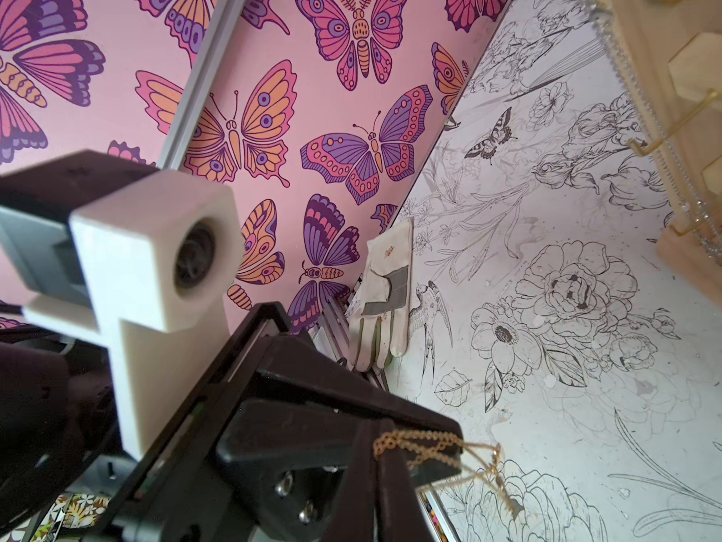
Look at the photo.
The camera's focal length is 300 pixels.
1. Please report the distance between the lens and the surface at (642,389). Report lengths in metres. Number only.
0.234
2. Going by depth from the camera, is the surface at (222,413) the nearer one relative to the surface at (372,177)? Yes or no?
yes
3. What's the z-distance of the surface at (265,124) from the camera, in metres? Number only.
0.551
